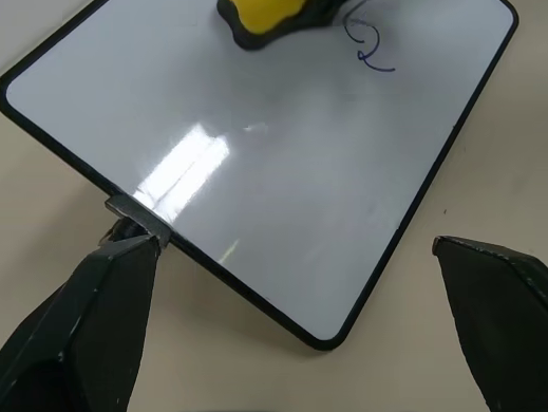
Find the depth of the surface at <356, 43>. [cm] Looks like 24.9 cm.
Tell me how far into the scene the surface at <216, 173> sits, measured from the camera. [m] 0.203 m from the camera.
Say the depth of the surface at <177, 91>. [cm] 20.6 cm.
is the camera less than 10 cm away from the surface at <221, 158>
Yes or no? no
